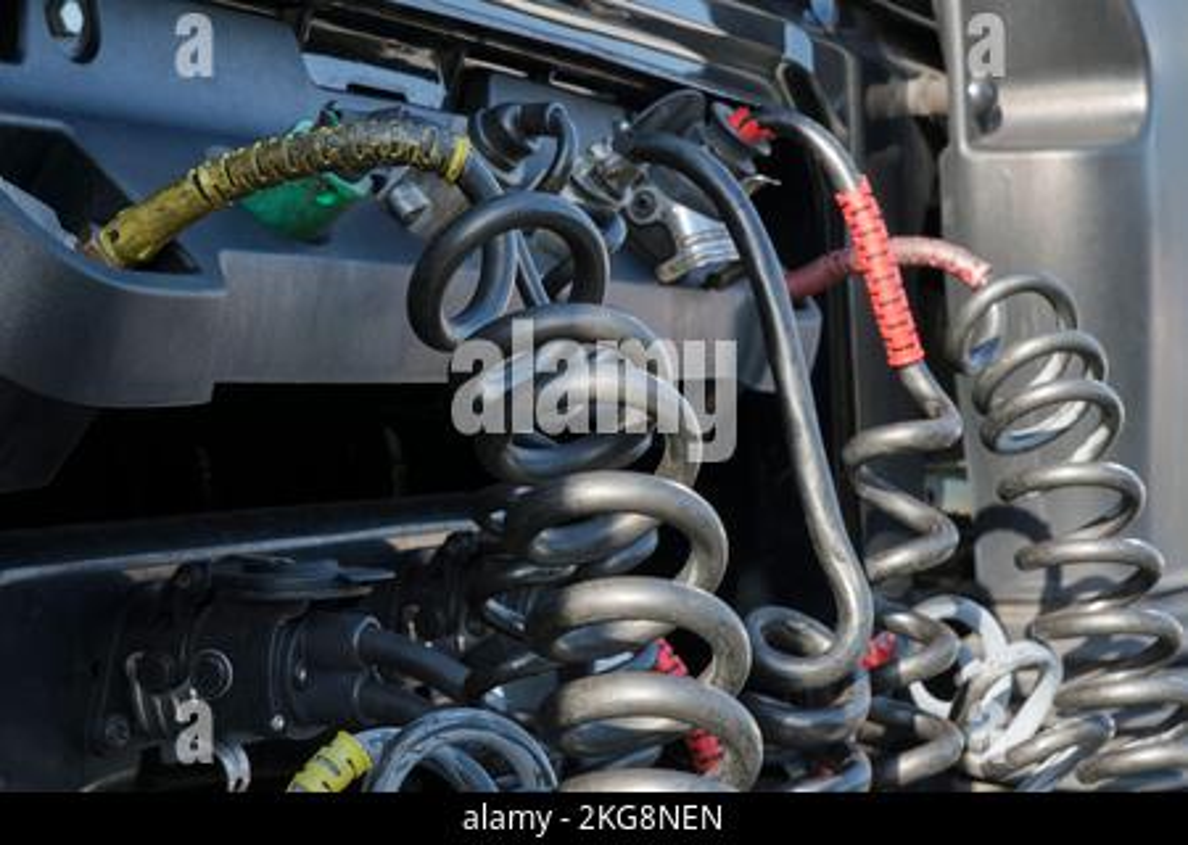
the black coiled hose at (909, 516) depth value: 122.4 centimeters
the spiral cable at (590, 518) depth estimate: 92.1 centimeters
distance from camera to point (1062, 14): 137.6 centimeters
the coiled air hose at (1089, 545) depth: 126.6 centimeters
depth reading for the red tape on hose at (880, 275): 113.2 centimeters
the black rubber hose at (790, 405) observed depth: 106.5 centimeters
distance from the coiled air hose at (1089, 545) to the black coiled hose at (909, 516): 10.9 centimeters
